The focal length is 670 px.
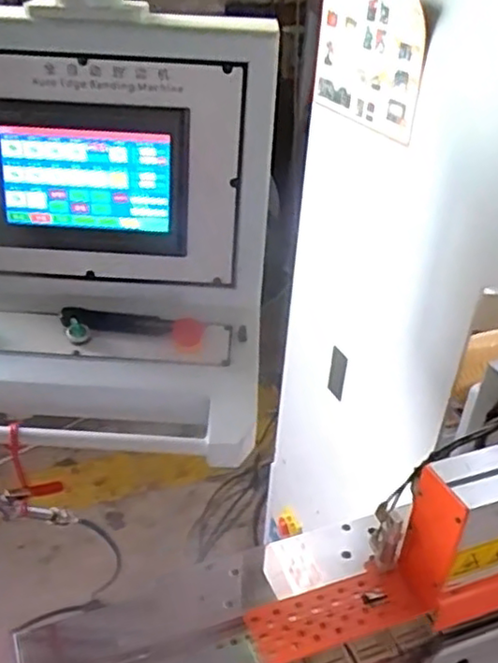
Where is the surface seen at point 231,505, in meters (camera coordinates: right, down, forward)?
(-0.061, 0.611, 2.301)

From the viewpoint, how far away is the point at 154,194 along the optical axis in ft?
3.023

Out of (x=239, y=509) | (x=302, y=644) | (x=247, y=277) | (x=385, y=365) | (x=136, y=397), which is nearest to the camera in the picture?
(x=302, y=644)

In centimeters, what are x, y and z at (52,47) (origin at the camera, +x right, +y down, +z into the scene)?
(-24.2, -34.8, 84.2)

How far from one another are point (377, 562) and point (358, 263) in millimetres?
752

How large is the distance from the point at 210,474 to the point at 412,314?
1164 millimetres

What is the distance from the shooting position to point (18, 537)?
2.152 meters

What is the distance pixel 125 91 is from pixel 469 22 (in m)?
0.457

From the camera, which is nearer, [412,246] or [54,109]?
[54,109]

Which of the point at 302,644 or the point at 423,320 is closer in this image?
the point at 302,644

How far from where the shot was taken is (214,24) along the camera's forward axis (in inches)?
33.12

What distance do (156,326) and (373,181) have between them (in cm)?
59.5

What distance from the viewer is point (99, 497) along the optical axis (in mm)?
2346

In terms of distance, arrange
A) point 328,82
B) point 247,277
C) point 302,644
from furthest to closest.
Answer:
point 328,82 → point 247,277 → point 302,644

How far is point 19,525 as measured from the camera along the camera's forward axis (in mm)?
2179

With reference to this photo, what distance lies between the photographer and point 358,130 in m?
1.211

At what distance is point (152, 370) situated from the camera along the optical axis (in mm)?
879

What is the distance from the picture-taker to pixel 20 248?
3.096ft

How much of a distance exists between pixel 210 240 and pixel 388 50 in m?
0.382

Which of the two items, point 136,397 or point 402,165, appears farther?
point 402,165

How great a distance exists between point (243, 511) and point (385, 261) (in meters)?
1.155

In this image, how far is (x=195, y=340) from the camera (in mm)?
894

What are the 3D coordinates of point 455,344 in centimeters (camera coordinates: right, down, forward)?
(46.0, 3.1, 151.6)
